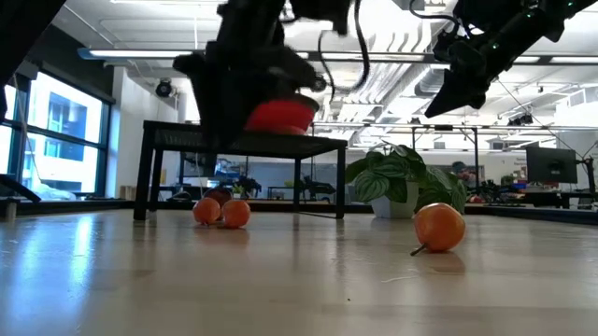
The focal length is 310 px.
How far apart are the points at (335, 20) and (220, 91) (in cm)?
14.7
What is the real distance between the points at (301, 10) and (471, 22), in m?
0.354
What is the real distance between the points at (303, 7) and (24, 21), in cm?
33.5
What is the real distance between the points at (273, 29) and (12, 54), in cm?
32.6
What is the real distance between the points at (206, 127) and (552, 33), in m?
0.514
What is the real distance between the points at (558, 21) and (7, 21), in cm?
71.3
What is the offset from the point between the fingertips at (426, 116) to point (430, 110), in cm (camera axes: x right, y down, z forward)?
0.3, -0.8, -0.8
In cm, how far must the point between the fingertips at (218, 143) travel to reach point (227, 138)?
2.1
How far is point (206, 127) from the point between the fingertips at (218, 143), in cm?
2.2
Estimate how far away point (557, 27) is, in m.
0.436
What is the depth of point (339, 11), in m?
0.305
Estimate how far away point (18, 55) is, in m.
0.378
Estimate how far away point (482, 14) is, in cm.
48.5
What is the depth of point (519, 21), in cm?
45.3
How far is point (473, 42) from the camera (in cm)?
48.1
